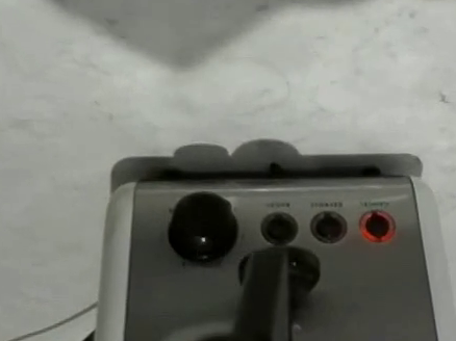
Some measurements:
A pointer held at the black lever should indicate the black knob. Which way in the image does it aim horizontally, right or left? -> left
To check whether a tray fits between them, you run a ruler from the black knob toward the black lever. Which way in the picture does it point, right or left? -> right
